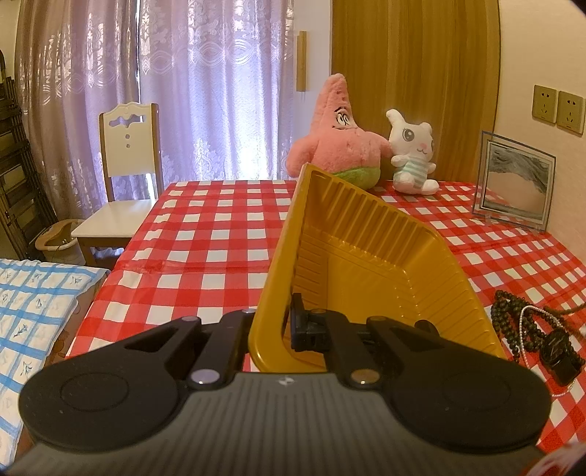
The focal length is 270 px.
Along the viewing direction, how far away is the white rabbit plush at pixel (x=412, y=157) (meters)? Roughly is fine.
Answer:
0.52m
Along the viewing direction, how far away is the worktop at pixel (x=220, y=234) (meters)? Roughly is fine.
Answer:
0.40m
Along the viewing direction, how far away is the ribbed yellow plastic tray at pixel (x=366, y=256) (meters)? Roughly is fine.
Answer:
0.33m
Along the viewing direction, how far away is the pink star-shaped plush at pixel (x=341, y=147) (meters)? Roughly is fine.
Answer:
0.47m
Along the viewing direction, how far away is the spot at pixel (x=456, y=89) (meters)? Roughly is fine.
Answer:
0.53m
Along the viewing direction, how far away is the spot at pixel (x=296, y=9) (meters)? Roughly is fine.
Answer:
0.99m
